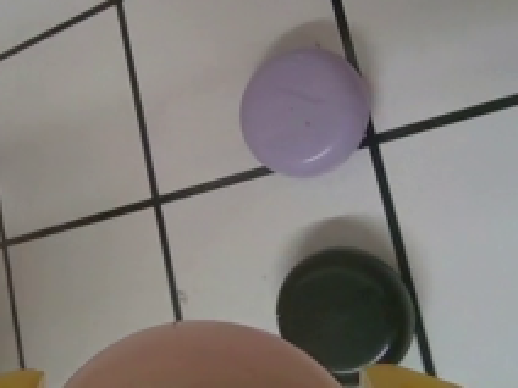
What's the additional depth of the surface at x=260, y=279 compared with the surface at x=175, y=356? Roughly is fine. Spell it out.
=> seventeen centimetres
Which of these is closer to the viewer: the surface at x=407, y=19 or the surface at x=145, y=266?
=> the surface at x=407, y=19
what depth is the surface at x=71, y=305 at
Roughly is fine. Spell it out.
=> thirty centimetres
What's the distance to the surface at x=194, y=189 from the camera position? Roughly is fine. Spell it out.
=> twenty-seven centimetres
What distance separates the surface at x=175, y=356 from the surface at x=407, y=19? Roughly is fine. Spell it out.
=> nineteen centimetres
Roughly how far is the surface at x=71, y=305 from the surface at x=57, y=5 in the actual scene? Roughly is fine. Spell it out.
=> fifteen centimetres
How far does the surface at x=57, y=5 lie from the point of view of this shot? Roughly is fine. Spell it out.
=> thirty-one centimetres
